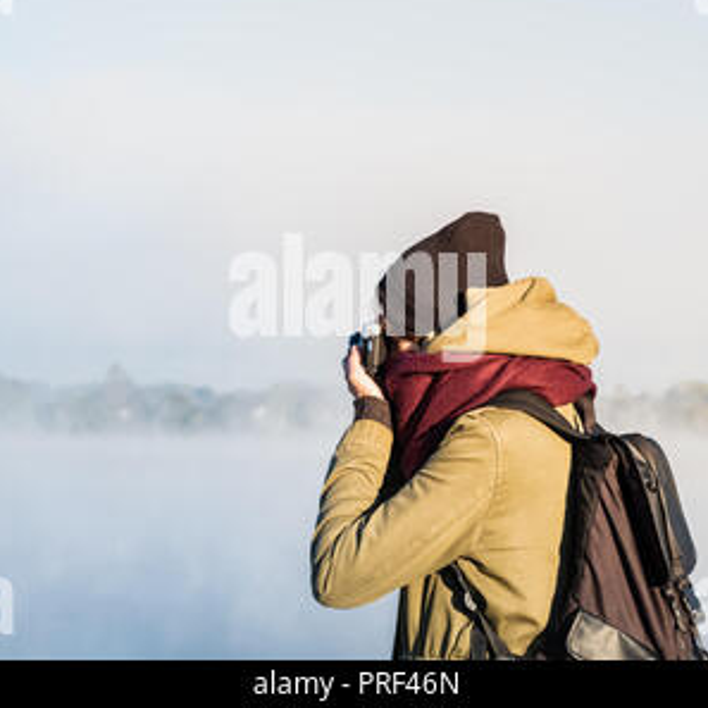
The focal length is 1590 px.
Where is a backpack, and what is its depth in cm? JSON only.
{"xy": [606, 554], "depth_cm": 244.3}
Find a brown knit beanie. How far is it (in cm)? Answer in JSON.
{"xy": [442, 275], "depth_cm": 253.6}
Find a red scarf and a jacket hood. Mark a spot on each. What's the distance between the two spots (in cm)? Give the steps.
Red scarf: pixel (463, 392), depth ≈ 247.0 cm
Jacket hood: pixel (518, 325), depth ≈ 247.7 cm
Offset across the image ≈ 13.5 cm
Depth offset = 247.7 - 247.0 = 0.7 cm
Distance = sqrt(offset across the image^2 + depth offset^2) = sqrt(13.5^2 + 0.7^2) = 13.5 cm
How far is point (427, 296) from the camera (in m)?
2.535
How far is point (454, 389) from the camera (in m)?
2.477
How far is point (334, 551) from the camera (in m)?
2.366
